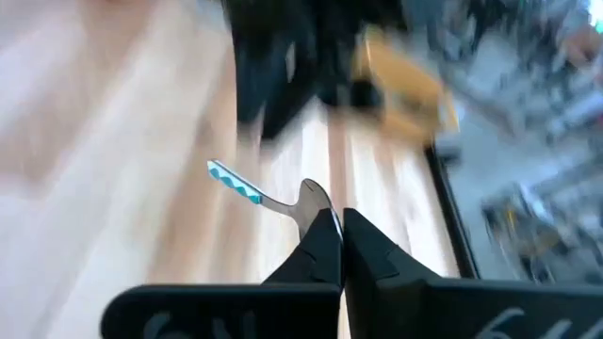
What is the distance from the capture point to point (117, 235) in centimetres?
23.7

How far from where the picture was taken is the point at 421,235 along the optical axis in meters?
0.452

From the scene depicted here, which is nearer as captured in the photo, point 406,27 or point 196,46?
point 406,27

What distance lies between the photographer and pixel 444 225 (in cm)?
50.0

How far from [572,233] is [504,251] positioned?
2.461 ft

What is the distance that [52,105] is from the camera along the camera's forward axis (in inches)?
10.50

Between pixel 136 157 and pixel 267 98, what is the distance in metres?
0.166

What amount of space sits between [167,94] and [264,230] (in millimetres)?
189

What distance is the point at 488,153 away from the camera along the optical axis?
3.110 metres

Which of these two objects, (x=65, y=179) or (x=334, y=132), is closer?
(x=65, y=179)

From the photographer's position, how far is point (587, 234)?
246.9 cm

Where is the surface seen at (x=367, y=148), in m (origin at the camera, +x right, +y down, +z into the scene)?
(0.104, -0.038, 0.511)

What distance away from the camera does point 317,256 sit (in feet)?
0.231

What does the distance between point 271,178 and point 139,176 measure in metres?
0.139

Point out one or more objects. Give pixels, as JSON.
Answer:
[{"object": "light-blue patterned handle", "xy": [247, 192]}]

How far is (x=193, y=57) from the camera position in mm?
404

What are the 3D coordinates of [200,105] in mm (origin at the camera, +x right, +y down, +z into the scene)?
(-125, -77, 362)

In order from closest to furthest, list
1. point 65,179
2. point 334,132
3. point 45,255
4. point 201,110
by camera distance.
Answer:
point 45,255, point 65,179, point 201,110, point 334,132
